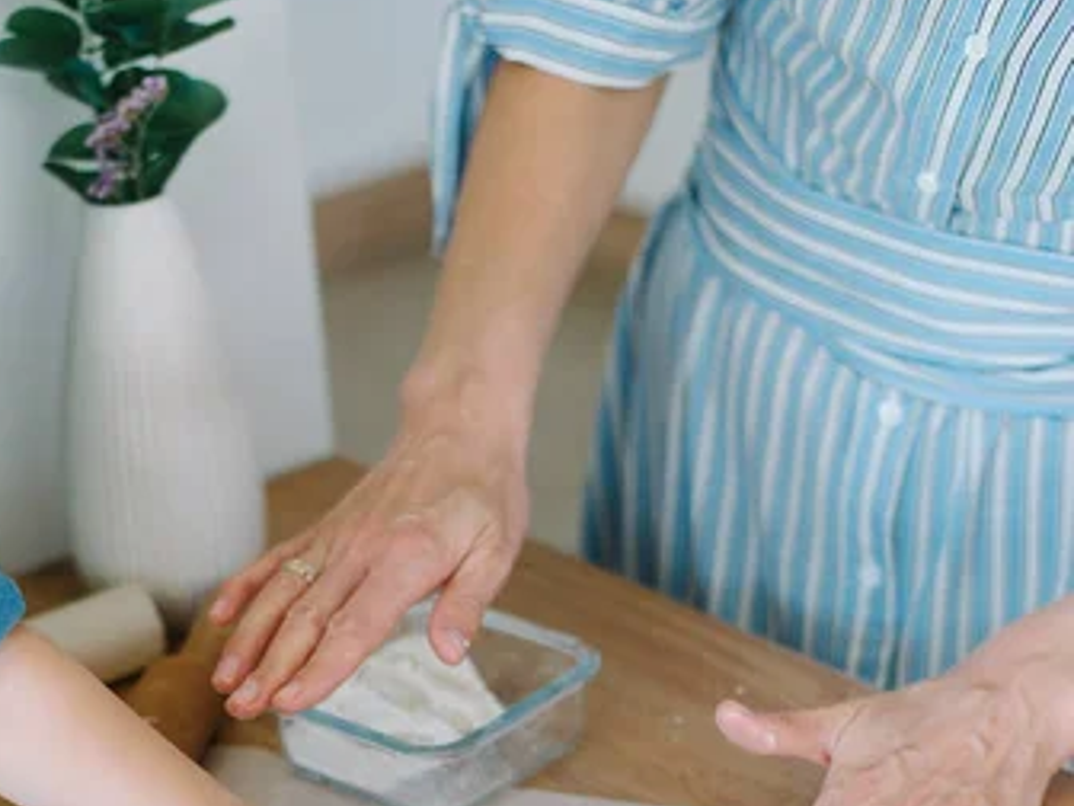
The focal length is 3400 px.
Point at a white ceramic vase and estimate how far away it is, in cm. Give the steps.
Pixel: (155, 417)
Edges: (129, 206), (177, 628)
Span in pixels = √((177 − 129)² + (628 − 206)²) = 425 px
Physical span ≈ 20.8 cm
Distance = focal length × physical span / span in pixels = 3400 × 20.8 / 425 = 166.4 cm
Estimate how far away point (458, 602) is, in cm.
151.3
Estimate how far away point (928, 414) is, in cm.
162.2
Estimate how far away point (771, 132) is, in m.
1.651
